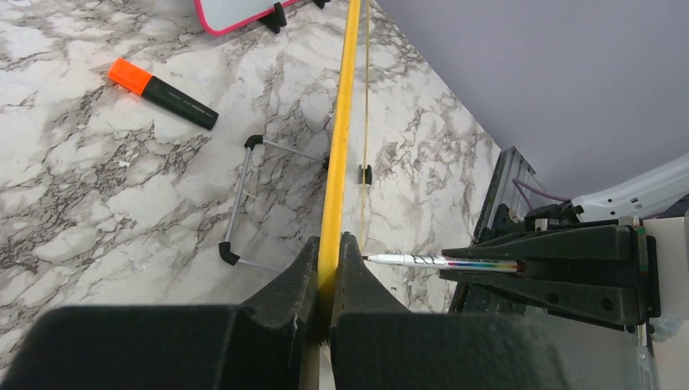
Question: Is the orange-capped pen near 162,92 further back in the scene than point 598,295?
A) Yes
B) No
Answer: A

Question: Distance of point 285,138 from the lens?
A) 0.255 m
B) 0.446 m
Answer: B

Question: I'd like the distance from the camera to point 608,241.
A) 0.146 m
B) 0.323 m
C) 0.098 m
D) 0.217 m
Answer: D

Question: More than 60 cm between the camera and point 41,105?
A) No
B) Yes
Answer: A

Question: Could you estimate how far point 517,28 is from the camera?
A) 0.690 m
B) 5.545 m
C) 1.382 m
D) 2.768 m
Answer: A

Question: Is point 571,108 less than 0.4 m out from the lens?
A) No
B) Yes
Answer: A

